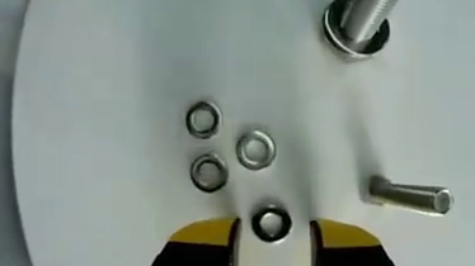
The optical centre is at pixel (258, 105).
Along the camera axes (x right, y down, z forward), how far is the small washer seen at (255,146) from the camera in each direction? Give signed values in cm.
[-0.4, 2.0, 13.4]
x, y, z in cm of the large bolt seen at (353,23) relative to the camera (x right, y down, z forward)?
[4.2, -3.9, 11.7]
